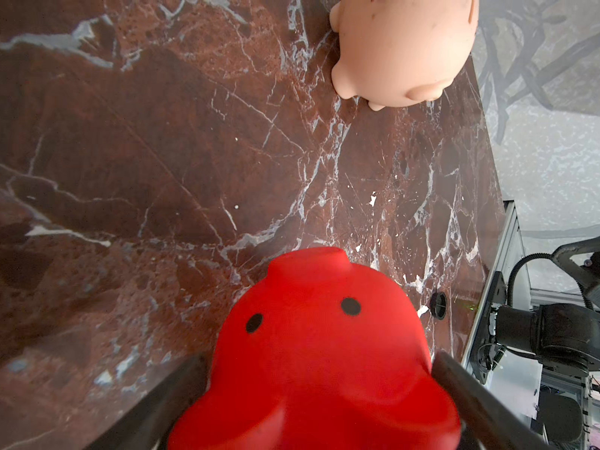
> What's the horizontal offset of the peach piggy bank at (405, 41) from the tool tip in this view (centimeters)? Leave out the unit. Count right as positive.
5.9
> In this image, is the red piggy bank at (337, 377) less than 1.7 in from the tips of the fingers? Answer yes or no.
Yes.
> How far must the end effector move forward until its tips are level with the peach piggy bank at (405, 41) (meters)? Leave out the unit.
0.139
